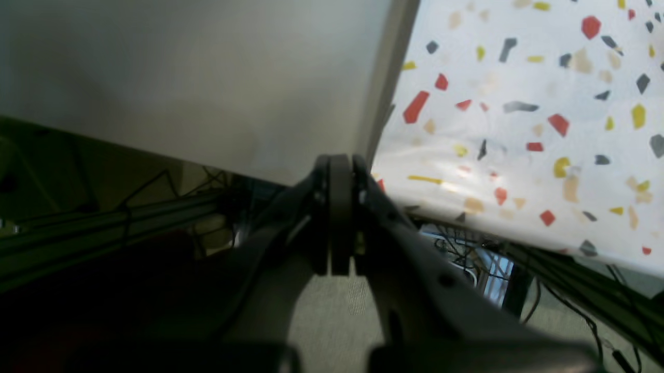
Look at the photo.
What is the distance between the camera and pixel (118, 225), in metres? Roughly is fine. ~0.43 metres
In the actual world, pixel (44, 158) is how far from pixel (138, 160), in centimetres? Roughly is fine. ~40 centimetres
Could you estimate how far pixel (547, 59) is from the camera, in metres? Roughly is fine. ~0.17 metres
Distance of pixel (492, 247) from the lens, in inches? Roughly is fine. ~34 inches
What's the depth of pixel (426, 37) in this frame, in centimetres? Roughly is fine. ~16 centimetres
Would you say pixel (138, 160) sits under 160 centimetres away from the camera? yes
